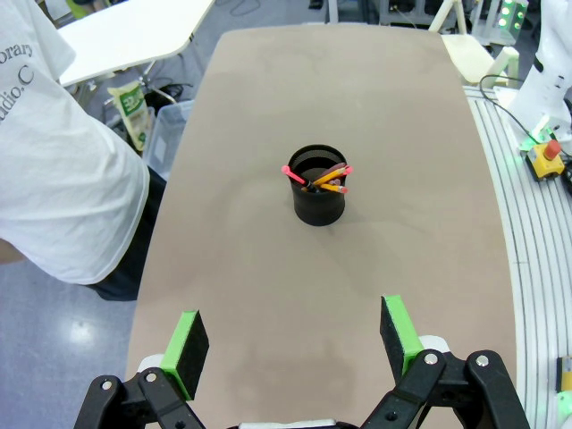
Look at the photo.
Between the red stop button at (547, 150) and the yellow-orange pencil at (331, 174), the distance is 59 cm.
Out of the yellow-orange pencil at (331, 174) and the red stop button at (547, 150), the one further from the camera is the red stop button.
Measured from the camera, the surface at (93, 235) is 56 cm away.
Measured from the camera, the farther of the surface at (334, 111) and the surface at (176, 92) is the surface at (176, 92).
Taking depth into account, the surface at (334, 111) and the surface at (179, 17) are 71 cm apart.
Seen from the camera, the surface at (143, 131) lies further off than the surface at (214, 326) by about 133 cm.
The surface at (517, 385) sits 45 cm from the camera.
